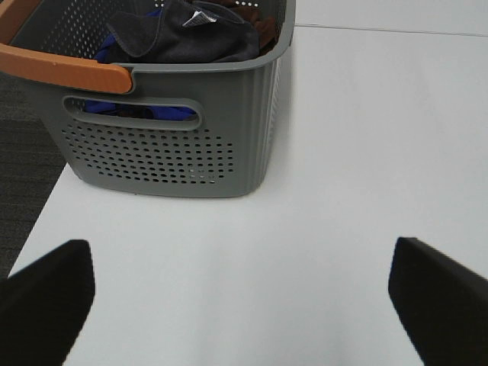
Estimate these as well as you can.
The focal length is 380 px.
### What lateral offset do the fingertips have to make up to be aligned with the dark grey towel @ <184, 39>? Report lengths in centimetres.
That's 6.3cm left.

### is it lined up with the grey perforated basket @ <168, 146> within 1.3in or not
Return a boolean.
false

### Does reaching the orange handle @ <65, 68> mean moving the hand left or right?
Going by the photo, left.

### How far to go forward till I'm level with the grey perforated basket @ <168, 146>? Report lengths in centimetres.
Approximately 24.6cm.

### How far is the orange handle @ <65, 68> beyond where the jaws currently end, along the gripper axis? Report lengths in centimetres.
About 19.9cm along the axis.

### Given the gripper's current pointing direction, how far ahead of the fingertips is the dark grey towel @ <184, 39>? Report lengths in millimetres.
365mm more.

